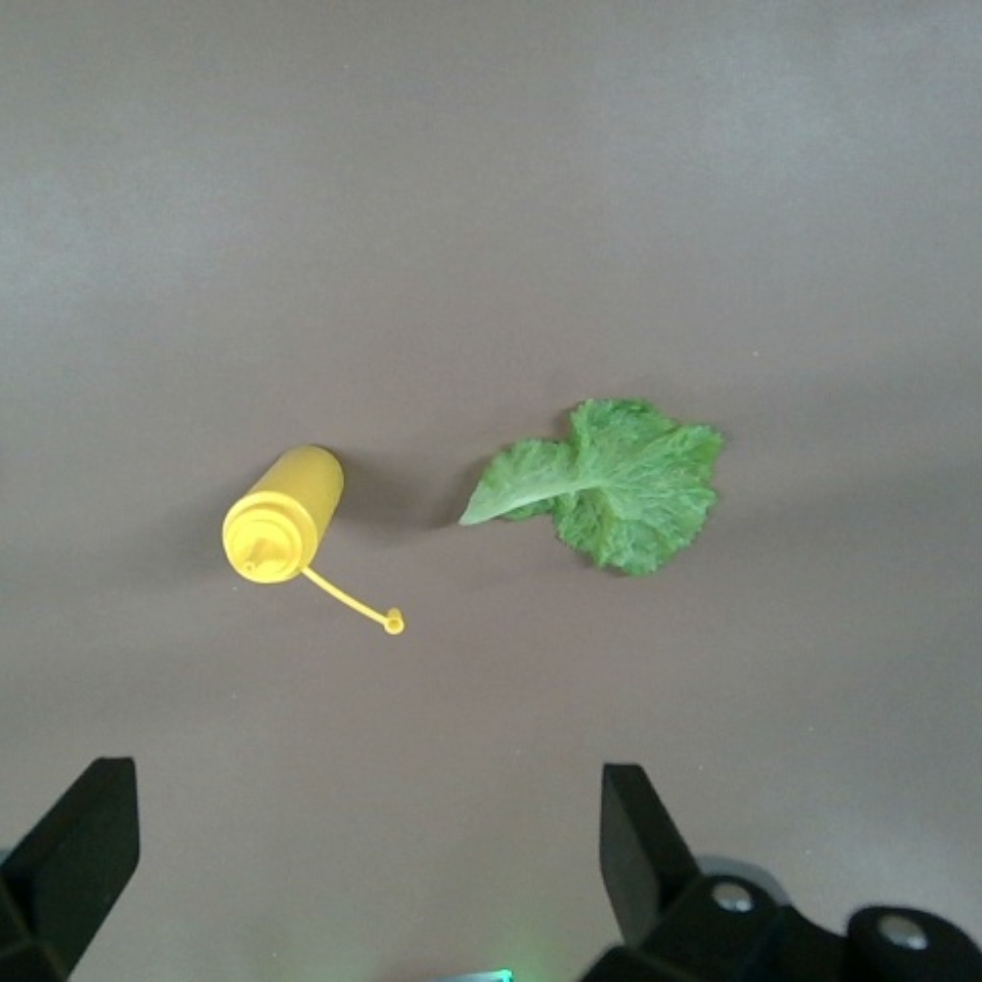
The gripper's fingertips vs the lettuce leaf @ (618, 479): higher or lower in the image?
Lower

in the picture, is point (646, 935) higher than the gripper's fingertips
No

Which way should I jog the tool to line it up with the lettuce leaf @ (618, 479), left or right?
Right

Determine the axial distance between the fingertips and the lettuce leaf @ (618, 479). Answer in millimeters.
349mm

